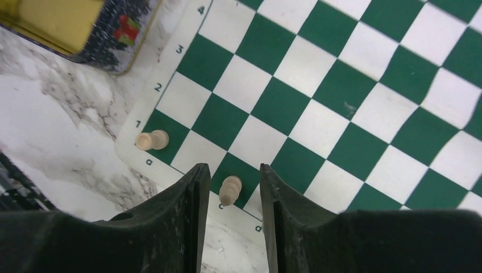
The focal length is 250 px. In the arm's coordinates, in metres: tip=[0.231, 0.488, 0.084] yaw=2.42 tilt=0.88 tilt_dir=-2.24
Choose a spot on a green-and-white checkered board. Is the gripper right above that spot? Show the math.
Green-and-white checkered board: pixel (323, 88)
Where the gripper would land: (242, 160)
Error right in the image ≈ 0.067 m
Error up in the image ≈ 0.058 m
Image right, in the arm's axes = (cos(yaw), sin(yaw)) = (cos(2.42), sin(2.42)) = (-0.751, 0.661)
Image up, in the arm's axes = (-sin(yaw), cos(yaw)) = (-0.661, -0.751)
Move = error right × image right + error up × image up = 0.067 × (-0.751, 0.661) + 0.058 × (-0.661, -0.751) = (-0.089, 0.001) m
New position = tip + move = (0.231, 0.488) + (-0.089, 0.001) = (0.142, 0.489) m
Length of the move = √((-0.089)² + 0.001²) = 0.089 m
Lined up (within 0.02 m)? 0.089 ≥ 0.02, so no
